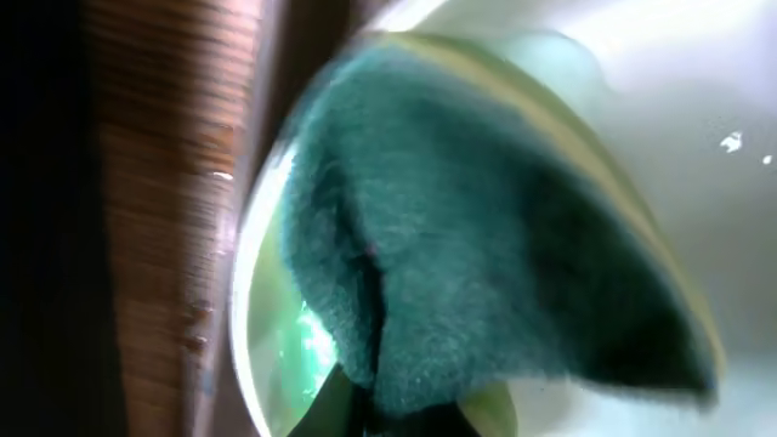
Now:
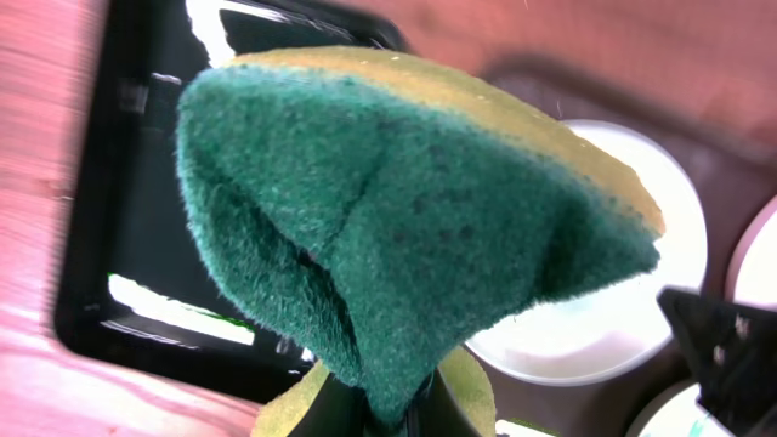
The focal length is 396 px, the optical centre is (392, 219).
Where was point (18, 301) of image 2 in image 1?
out of view
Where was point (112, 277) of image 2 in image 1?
out of view
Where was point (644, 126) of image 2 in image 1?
out of view
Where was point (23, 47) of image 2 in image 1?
out of view
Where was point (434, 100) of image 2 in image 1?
moved
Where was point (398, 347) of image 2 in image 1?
moved
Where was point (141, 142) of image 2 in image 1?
out of view
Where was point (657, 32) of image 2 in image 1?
out of view
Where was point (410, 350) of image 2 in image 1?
moved
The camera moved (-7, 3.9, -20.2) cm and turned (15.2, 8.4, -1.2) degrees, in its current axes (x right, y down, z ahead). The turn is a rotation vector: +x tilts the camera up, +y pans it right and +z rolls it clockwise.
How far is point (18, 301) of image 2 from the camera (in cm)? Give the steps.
Same point in image 1: out of view, so can't triangulate
Estimated depth ≈ 30.1 cm
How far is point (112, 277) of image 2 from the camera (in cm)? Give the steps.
Same point in image 1: out of view, so can't triangulate
Estimated depth ≈ 29.5 cm
